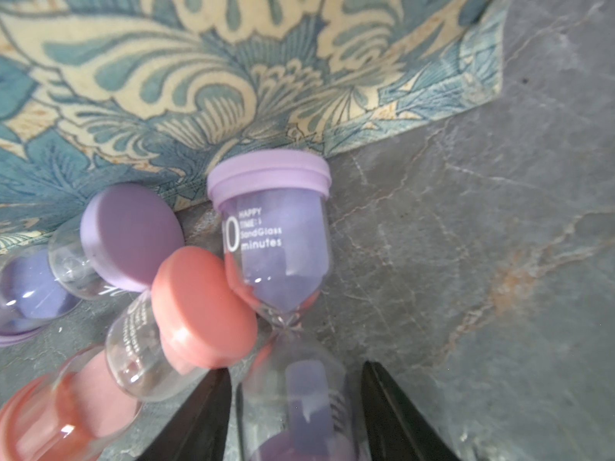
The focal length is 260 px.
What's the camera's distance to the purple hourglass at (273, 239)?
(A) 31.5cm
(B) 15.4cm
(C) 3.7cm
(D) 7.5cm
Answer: (D) 7.5cm
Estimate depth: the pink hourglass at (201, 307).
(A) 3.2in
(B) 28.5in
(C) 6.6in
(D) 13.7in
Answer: (A) 3.2in
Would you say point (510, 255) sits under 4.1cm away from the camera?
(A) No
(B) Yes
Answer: (A) No
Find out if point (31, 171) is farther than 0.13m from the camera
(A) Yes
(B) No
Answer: (B) No
